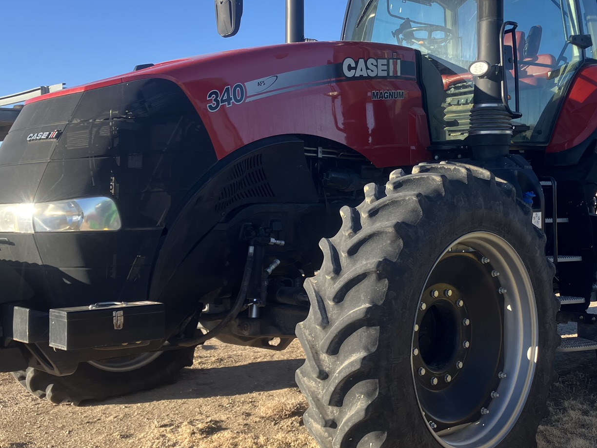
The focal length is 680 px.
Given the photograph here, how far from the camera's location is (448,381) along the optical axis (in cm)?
315

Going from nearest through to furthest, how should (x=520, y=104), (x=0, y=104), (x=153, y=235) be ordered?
(x=153, y=235) < (x=520, y=104) < (x=0, y=104)

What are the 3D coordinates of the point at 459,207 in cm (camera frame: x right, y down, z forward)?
(68, -7, 281)

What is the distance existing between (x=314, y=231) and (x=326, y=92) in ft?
2.38

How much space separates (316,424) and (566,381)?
2.60 metres

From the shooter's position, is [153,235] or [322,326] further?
[153,235]

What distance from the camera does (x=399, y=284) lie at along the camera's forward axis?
8.38ft

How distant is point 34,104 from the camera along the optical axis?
359 cm

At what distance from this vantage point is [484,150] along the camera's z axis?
11.9 ft

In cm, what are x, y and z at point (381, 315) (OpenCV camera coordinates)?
(31, 34, 250)

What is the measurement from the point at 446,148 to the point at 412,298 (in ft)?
5.09

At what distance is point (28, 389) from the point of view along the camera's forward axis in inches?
166

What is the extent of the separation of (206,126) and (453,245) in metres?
1.27

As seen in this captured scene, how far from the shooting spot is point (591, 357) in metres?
5.17

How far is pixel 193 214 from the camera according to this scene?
3.16m

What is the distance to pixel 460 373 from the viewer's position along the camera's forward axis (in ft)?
10.6

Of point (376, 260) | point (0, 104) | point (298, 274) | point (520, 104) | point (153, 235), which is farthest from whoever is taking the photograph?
point (0, 104)

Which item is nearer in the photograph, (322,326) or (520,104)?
(322,326)

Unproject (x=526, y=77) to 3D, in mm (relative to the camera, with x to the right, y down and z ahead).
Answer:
(1526, -979, 4360)

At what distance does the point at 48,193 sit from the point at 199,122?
2.42 ft

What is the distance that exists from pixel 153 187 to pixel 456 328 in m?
1.53

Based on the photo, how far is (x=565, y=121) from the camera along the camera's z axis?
4386 mm
